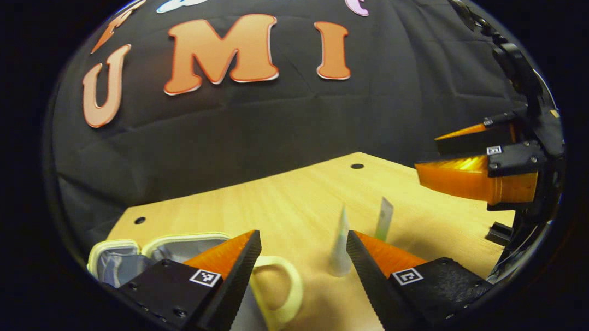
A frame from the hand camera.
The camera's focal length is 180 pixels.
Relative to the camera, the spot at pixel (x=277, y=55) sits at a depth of 19 in.
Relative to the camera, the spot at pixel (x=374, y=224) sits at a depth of 13 in.
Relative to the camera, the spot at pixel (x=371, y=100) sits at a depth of 26 in.
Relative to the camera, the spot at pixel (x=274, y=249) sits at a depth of 12 in.
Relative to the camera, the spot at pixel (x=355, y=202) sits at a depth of 16 in.
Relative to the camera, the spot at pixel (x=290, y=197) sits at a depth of 19 in.
